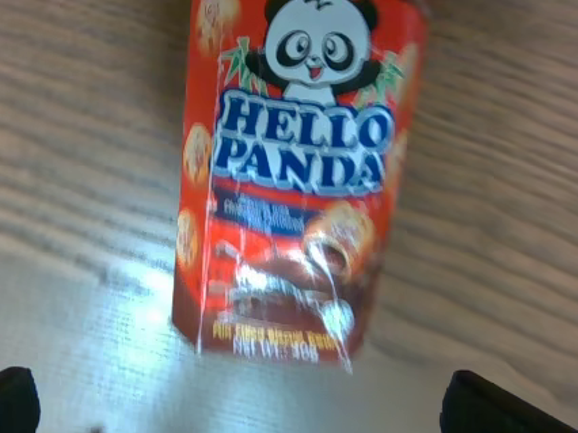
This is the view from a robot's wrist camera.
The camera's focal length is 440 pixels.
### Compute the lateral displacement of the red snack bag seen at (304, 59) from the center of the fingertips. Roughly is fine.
Something like 2 centimetres to the right.

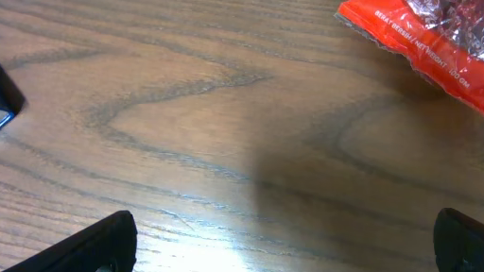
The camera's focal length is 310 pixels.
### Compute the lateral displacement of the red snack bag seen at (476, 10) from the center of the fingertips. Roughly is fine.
Something like 10 centimetres to the right.

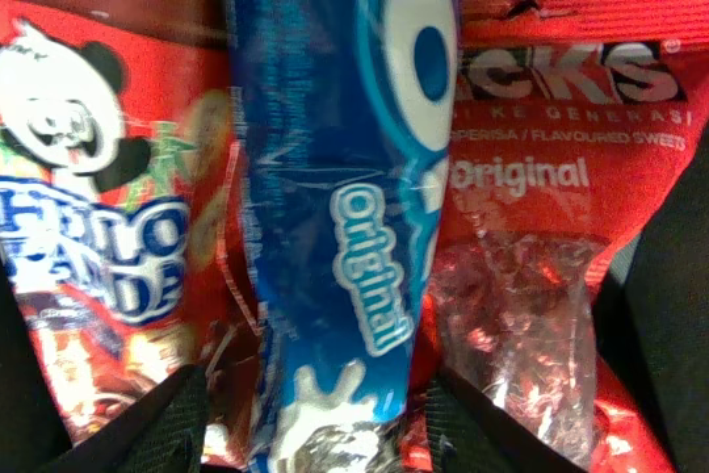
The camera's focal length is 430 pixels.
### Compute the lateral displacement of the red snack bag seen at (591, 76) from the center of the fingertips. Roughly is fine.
Something like 6 centimetres to the right.

